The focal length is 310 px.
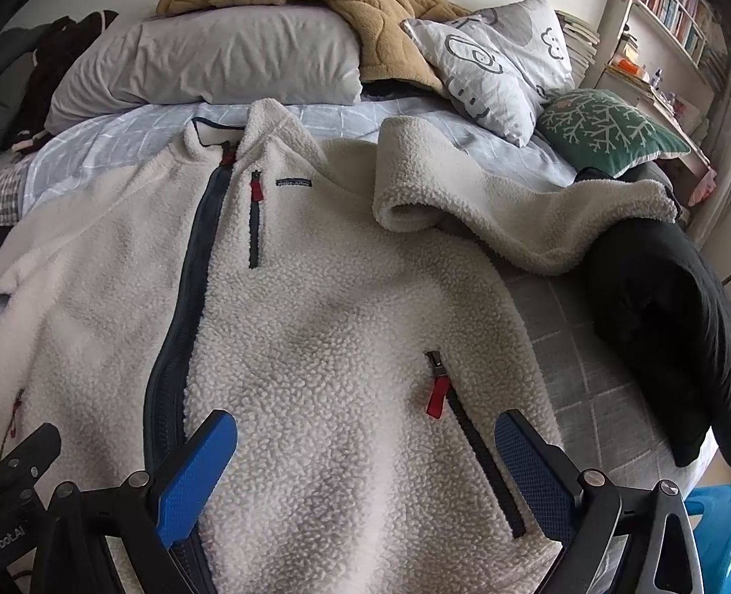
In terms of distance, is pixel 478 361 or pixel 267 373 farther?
pixel 478 361

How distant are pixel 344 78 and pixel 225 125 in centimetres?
22.9

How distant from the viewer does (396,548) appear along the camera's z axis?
12.3 centimetres

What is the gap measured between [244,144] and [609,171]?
27.39 inches

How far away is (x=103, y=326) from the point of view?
0.560ft

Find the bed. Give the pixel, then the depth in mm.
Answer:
[584,373], 205 mm

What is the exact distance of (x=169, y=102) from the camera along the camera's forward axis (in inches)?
18.58

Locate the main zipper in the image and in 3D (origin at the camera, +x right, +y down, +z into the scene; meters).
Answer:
(181, 321), at (-0.125, 0.015, 0.187)

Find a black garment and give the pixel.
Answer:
[668, 331]

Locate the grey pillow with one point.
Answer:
[211,62]

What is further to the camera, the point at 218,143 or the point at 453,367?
the point at 218,143

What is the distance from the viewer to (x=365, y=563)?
0.112m

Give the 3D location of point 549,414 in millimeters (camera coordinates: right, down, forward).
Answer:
(118, 73, 166)

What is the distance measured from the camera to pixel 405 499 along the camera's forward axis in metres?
0.142

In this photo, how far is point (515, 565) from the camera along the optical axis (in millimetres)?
111

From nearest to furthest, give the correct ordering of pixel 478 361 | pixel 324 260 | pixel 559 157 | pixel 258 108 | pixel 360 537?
pixel 360 537, pixel 478 361, pixel 324 260, pixel 258 108, pixel 559 157

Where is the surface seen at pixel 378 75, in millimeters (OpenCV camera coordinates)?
(25, -420, 485)

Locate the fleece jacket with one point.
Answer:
[314, 331]

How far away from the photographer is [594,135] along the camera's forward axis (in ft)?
1.624

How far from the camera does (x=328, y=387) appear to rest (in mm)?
177

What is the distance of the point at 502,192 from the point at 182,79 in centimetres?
62.7

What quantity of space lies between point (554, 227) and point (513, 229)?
0.050 metres
